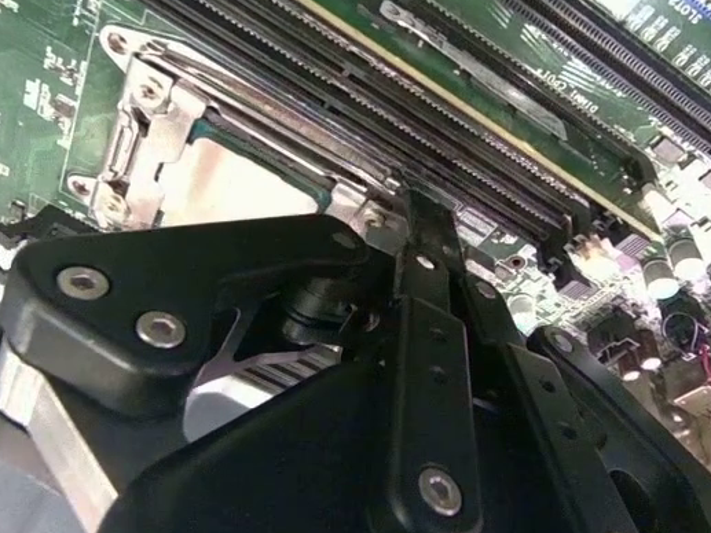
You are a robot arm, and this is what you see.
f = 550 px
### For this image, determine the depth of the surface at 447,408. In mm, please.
about 76 mm

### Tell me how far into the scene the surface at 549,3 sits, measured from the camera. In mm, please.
about 107 mm

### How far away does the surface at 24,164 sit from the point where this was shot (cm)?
about 18 cm

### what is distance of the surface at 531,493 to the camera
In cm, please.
about 8 cm

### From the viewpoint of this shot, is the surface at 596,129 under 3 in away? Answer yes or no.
no

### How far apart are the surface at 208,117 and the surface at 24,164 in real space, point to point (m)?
about 0.07 m

